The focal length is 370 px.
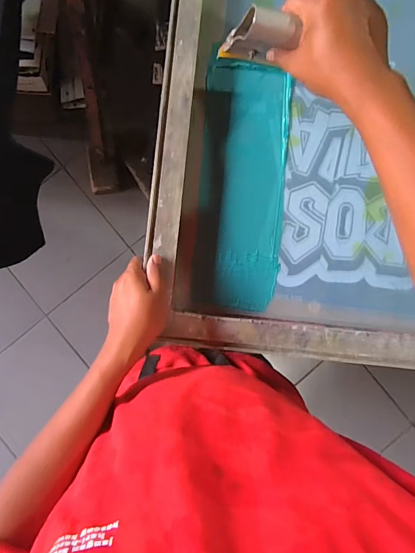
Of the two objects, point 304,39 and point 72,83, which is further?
point 72,83

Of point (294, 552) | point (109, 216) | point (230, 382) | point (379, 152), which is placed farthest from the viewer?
point (109, 216)

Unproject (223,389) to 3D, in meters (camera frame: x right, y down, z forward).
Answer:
(0.011, 0.112, 0.388)

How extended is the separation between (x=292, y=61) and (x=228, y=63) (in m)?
0.168

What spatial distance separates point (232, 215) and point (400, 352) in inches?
10.87

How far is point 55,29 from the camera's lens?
3.172 ft

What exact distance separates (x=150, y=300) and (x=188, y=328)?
0.223 feet

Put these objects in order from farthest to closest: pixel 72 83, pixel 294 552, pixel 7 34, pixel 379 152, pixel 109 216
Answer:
pixel 109 216 > pixel 72 83 > pixel 7 34 > pixel 379 152 > pixel 294 552

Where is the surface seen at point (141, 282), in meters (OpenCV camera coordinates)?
(-0.083, 0.004, 0.434)

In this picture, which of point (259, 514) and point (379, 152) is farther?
point (379, 152)

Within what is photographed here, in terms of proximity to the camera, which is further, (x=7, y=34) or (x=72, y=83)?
(x=72, y=83)

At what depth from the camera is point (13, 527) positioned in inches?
12.34

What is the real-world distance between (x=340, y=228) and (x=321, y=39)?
25.3 centimetres

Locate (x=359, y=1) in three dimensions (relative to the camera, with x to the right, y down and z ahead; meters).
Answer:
(0.125, -0.238, 0.332)

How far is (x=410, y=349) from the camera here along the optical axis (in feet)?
1.709

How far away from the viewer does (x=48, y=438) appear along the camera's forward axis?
363 mm

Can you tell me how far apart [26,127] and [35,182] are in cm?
57.8

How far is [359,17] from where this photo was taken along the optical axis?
1.089 feet

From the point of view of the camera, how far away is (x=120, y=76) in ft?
4.063

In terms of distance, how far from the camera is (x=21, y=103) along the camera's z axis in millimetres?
1012

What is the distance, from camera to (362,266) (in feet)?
1.775

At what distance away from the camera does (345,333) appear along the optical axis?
50.7 cm

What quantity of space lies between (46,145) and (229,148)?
1.002 metres
